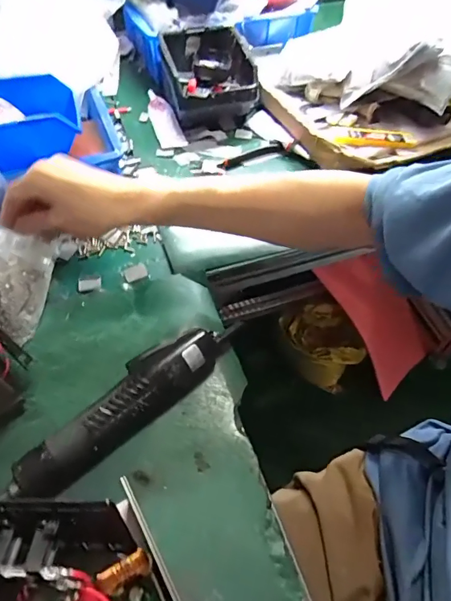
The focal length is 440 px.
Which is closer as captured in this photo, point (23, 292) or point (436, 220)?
point (436, 220)

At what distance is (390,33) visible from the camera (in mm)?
869

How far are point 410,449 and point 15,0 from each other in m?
0.790

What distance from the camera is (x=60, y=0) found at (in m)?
0.638

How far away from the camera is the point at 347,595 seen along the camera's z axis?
407 mm

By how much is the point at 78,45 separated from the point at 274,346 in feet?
2.727

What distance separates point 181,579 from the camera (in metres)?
0.328

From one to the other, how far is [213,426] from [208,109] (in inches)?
17.53

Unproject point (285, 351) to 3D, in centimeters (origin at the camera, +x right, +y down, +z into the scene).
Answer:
(16.6, 14.1, 121.5)

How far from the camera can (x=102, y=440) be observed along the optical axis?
0.370 m

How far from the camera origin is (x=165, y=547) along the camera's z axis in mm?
338

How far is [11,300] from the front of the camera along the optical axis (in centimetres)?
42.8

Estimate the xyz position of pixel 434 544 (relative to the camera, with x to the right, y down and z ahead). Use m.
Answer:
(0.185, 0.216, 0.388)

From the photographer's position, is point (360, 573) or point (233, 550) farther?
point (360, 573)

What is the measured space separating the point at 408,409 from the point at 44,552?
1045 millimetres

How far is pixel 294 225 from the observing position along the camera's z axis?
424 mm

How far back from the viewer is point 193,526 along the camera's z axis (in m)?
0.349

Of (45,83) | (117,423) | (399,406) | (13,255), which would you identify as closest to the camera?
(117,423)

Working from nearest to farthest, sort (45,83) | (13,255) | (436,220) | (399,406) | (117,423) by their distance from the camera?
(436,220)
(117,423)
(13,255)
(45,83)
(399,406)

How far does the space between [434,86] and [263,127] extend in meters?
0.233

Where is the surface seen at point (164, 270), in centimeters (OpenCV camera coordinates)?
(-6.9, -3.5, 49.8)

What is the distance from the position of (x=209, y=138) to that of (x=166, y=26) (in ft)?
0.617

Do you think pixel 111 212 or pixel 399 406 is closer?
pixel 111 212
